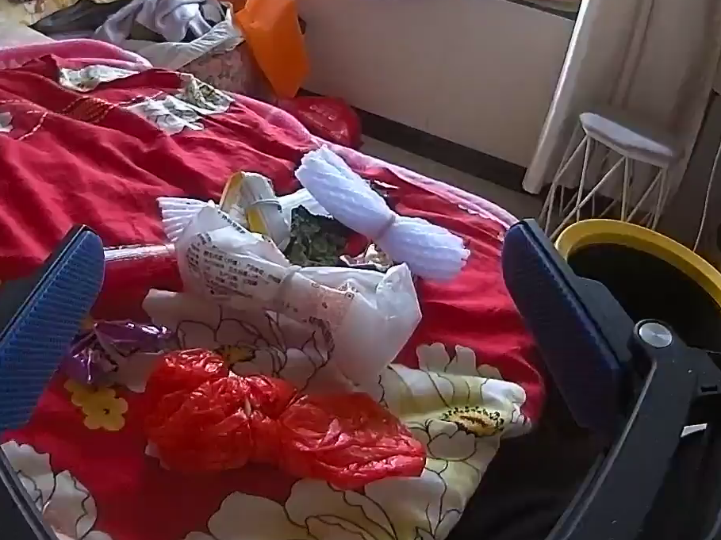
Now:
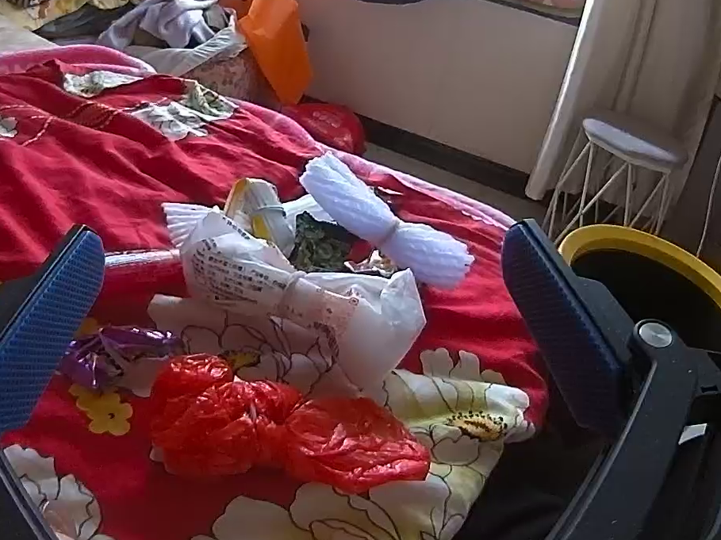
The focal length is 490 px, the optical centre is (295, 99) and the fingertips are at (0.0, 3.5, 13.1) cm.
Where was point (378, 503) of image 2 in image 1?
[374, 498]
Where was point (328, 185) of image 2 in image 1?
[324, 179]
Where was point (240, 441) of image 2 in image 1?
[234, 437]
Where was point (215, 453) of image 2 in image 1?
[210, 448]
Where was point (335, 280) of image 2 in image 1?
[330, 274]
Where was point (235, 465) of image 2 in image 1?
[229, 460]
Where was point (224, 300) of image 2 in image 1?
[218, 295]
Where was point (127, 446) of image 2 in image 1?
[122, 442]
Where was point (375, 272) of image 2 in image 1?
[371, 266]
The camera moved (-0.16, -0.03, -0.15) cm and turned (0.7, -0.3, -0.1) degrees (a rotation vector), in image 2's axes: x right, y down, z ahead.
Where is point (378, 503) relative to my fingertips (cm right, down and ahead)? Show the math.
In image 1: (374, 498)
Lens distortion: too large to triangulate
Depth by eye ≈ 18.8 cm
Right of the camera ≈ 4.3 cm
Down from the camera ≈ 21.1 cm
Offset = (right, down, depth) − fingertips = (4.3, 21.1, 18.8) − (0.0, 3.5, 13.1) = (4.3, 17.6, 5.7) cm
Would closing now pinch that exact spot? no
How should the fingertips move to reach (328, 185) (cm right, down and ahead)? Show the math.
In image 1: (324, 179)
Lens distortion: small
With the camera's turn undone = (324, 179) rotated by (-0.7, 0.3, 0.1) degrees = (326, 185)
Parallax in x = 326 − 328 = -2 px, too small to triangulate
Depth by eye ≈ 35.8 cm
Right of the camera = (x − centre x) × depth / focal length = (328 − 295) × 35.8 / 490 = 2.4 cm
Down from the camera = (y − centre y) × depth / focal length = (185 − 99) × 35.8 / 490 = 6.3 cm
Offset = (right, down, depth) − fingertips = (2.4, 6.3, 35.8) − (0.0, 3.5, 13.1) = (2.4, 2.8, 22.7) cm
Would closing now pinch that exact spot? no
